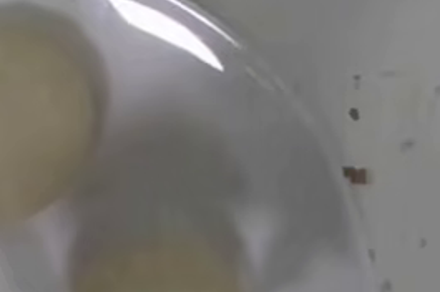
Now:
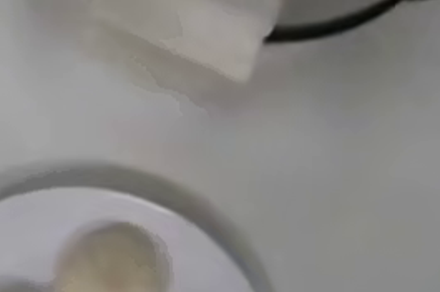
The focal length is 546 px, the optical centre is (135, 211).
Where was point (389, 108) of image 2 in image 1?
out of view
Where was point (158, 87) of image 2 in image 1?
out of view
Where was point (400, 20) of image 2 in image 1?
out of view
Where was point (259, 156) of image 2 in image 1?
out of view
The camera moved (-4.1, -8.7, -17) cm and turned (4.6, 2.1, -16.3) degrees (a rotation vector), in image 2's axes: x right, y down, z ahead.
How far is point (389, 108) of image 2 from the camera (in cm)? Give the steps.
Match in image 1: out of view, so can't triangulate
Depth ≈ 45.6 cm
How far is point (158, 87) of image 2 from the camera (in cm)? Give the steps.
Match in image 1: out of view, so can't triangulate
Depth ≈ 42.7 cm
